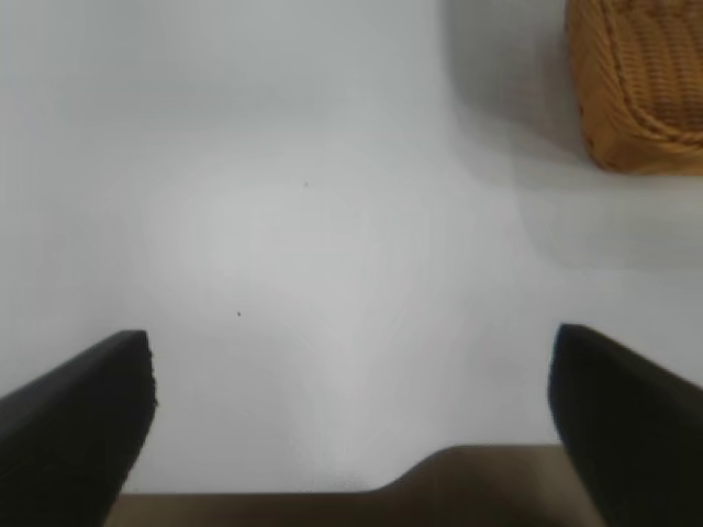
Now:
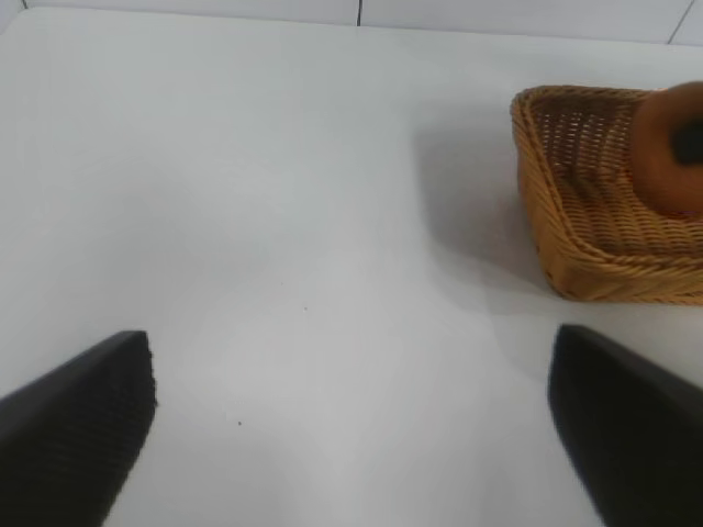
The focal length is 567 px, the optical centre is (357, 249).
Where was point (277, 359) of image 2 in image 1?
[276, 242]
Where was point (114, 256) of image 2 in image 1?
[81, 116]
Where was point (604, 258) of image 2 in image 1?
[667, 135]
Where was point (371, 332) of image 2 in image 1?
[382, 210]
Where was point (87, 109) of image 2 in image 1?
out of view
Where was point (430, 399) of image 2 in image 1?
[444, 287]
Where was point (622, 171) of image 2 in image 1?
[692, 3]
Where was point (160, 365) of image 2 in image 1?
[147, 248]
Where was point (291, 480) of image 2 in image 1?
[295, 373]
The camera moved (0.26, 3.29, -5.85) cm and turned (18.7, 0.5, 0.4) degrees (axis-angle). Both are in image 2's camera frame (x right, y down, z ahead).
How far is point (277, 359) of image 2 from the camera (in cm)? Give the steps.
Match in image 1: (276, 242)
Lens distortion: small
With the camera's turn undone = (276, 242) rotated by (-18.7, -0.5, -0.4) degrees = (267, 434)
Shift in y = 434 - 359 = 75 px
Pixels from centre = 434 - 249 = 185 px
Depth = (focal length × move down - pixels from centre × move ahead) / shift = (567 × 3.29 - 185 × (-5.85)) / 75 = (1865.43 - (-1082.25)) / 75 = 2947.68 / 75 = 39.3 cm
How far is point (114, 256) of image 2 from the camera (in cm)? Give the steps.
Match in image 1: (81, 116)
Lens distortion: small
With the camera's turn undone = (81, 116) rotated by (-18.7, -0.5, -0.4) degrees = (81, 305)
Shift in y = 305 - 256 = 49 px
Pixels from centre = 305 - 249 = 56 px
Depth = (focal length × move down - pixels from centre × move ahead) / shift = (567 × 3.29 - 56 × (-5.85)) / 49 = (1865.43 - (-327.6)) / 49 = 2193.03 / 49 = 44.8 cm
